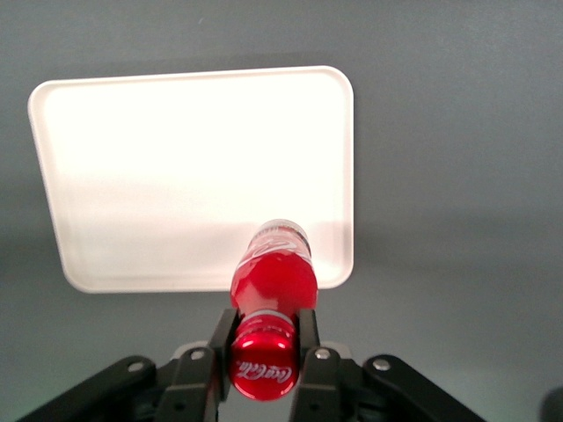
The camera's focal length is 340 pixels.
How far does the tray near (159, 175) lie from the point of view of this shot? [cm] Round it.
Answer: I'd say 42 centimeters.
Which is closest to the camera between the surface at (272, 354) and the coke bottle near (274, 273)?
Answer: The surface at (272, 354) is nearer.
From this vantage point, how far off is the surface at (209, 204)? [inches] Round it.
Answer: 17 inches, roughly.
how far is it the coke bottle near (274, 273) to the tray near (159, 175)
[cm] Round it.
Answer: About 29 centimeters.
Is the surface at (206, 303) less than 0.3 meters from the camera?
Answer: no
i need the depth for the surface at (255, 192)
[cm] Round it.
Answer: Somewhere near 42 centimeters.
